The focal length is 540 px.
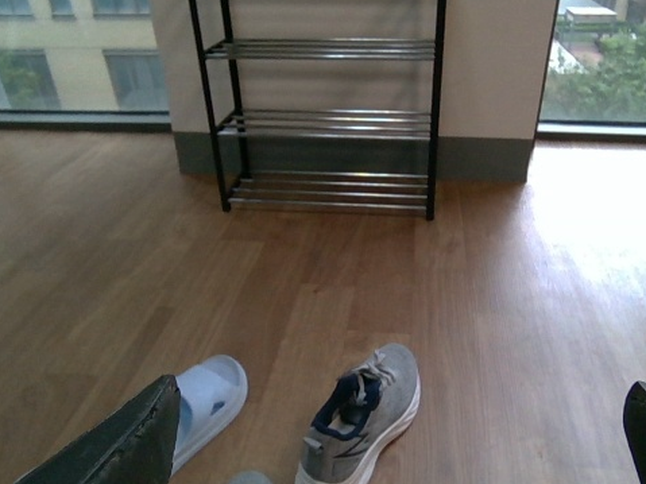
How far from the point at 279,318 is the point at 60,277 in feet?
1.540

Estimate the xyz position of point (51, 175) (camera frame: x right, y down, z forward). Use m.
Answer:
(-0.742, -0.179, 1.532)

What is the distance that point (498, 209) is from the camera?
4.085 ft

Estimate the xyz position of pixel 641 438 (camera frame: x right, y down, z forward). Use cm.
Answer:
(5.6, 3.5, 8.9)

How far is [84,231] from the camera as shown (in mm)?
1235

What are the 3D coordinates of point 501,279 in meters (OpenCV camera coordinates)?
(0.335, 0.071, 0.989)

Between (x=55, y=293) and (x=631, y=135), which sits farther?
(x=631, y=135)

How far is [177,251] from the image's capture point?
1138mm

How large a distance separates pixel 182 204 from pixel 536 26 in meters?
0.904

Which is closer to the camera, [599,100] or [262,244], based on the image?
[262,244]

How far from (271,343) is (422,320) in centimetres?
25.3

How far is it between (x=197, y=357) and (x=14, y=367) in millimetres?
287

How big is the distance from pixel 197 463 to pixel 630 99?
1.640m

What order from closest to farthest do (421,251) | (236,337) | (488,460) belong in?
(488,460), (236,337), (421,251)

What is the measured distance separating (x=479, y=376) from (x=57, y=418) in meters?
0.604

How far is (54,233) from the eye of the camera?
122.9 centimetres

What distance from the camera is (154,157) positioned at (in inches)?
64.06

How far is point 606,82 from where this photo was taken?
5.330ft

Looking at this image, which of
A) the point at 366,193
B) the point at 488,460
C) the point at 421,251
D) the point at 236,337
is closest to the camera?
the point at 488,460

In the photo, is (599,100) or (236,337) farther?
(599,100)

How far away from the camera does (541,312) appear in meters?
0.896

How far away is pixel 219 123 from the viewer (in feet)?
4.519

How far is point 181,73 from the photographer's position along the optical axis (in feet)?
4.524
